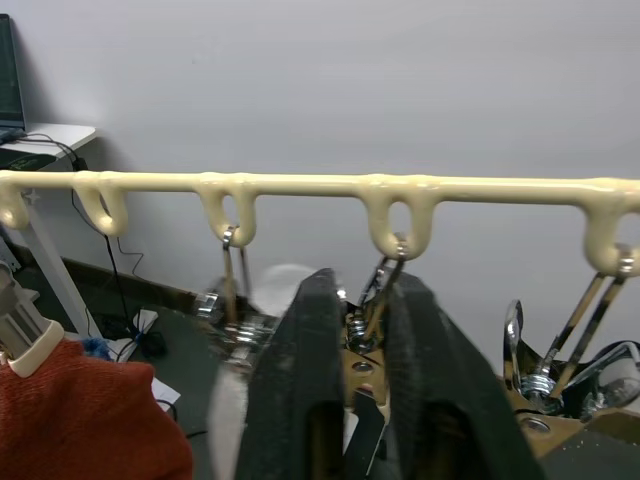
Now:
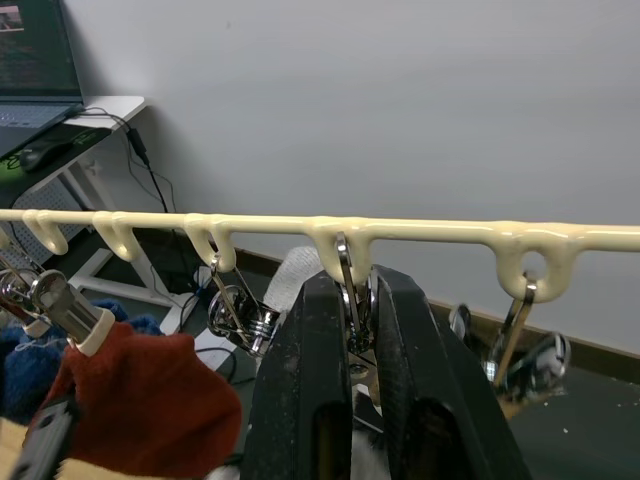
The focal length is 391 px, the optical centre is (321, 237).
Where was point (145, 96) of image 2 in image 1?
[96, 127]
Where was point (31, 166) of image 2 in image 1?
out of view
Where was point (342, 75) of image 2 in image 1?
[304, 117]
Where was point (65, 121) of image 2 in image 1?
[2, 145]
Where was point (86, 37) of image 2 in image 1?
[36, 62]
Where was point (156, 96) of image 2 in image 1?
[109, 128]
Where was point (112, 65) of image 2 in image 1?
[63, 93]
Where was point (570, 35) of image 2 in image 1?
[513, 94]
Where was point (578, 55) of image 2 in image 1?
[521, 112]
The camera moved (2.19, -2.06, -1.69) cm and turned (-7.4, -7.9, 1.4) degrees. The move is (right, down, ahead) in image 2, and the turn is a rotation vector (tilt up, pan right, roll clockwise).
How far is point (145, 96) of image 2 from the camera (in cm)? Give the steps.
Match in image 1: (96, 127)
Lens distortion: small
Corrected for the turn = (96, 127) rotated by (7.4, 7.9, -1.4) degrees = (152, 85)
Parallax in y = 85 - 96 = -11 px
Pixels from centre = 85 - 237 = -152 px
Depth = (focal length * move down - pixels from centre * move ahead) / parallax = (391 * (-2.06) - (-152) * (-1.69)) / (-11) = (-805.46 - 256.88) / (-11) = -1062.34 / (-11) = 96.6 cm
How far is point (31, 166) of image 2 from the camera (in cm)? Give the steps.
Match in image 1: out of view, so can't triangulate
Depth by eye ~ 77.9 cm
